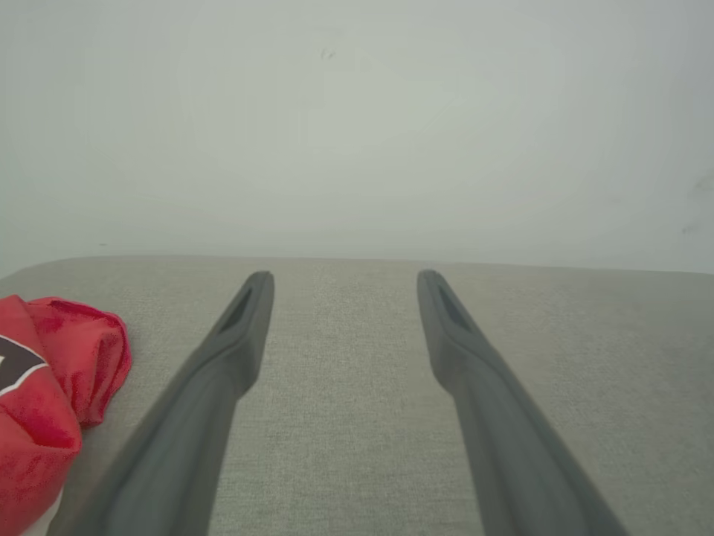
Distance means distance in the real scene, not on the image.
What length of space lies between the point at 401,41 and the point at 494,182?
0.27 metres

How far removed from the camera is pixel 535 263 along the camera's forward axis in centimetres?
71.5

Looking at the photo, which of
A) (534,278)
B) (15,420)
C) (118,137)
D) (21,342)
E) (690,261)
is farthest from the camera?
(690,261)

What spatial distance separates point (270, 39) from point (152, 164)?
26.3cm

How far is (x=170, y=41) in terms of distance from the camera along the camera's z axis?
48.8cm

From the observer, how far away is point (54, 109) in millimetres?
513

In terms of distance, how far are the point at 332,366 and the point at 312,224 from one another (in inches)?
14.63

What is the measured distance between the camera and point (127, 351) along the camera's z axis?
0.29 metres

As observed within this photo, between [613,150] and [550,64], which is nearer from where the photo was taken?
[550,64]

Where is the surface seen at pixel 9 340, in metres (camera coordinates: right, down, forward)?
(-0.209, 0.044, 0.211)

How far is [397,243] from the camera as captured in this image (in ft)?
2.19

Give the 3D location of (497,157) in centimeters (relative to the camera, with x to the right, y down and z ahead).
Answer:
(23.6, -18.6, 60.7)

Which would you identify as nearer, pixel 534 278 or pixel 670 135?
pixel 534 278

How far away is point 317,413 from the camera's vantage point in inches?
10.27

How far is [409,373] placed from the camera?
11.84 inches

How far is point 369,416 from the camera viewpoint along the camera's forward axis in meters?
0.26

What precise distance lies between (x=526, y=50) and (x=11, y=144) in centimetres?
80.0

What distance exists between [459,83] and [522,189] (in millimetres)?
219

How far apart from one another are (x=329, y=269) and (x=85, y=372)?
27.5cm

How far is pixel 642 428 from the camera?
27.0cm

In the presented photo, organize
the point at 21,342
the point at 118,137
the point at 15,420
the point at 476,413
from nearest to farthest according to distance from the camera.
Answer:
the point at 476,413
the point at 15,420
the point at 21,342
the point at 118,137

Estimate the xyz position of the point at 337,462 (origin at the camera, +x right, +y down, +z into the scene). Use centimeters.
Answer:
(-1.3, 12.2, 23.1)

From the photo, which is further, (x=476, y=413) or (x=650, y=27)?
(x=650, y=27)
